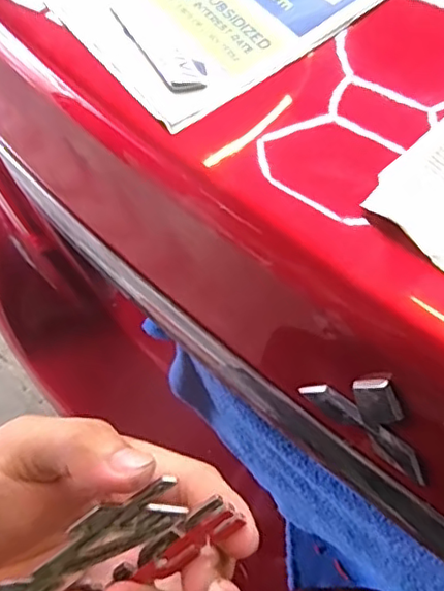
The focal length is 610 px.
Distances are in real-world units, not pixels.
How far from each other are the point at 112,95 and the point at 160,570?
27.4cm

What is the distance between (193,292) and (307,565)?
37.9 cm

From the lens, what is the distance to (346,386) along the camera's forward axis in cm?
37.9

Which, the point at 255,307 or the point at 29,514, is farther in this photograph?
the point at 255,307

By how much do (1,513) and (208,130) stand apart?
229 millimetres

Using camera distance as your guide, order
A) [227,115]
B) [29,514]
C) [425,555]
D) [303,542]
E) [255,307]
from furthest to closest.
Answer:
[303,542]
[425,555]
[255,307]
[227,115]
[29,514]

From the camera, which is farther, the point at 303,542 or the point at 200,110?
the point at 303,542

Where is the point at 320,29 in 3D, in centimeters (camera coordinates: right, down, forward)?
(6.7, -18.1, 39.0)

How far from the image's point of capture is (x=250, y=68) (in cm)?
38.4

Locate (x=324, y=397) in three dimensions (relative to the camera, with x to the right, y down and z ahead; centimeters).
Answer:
(6.7, 6.4, 39.7)

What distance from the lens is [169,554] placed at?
0.249 meters

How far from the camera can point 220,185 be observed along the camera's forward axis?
0.345m

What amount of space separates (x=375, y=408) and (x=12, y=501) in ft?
0.656

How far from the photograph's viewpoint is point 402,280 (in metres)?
0.308

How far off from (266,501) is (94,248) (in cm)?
36.5

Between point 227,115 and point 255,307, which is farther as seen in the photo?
point 255,307

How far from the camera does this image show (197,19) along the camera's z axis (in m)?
0.411

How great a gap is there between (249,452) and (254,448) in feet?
0.045

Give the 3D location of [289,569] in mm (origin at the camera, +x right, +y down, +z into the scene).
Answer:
(74, 289, 688)

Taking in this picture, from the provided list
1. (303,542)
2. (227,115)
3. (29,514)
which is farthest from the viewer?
(303,542)

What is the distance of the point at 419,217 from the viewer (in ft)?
1.039

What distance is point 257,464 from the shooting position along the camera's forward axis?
2.098ft

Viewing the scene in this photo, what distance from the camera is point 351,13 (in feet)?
1.292
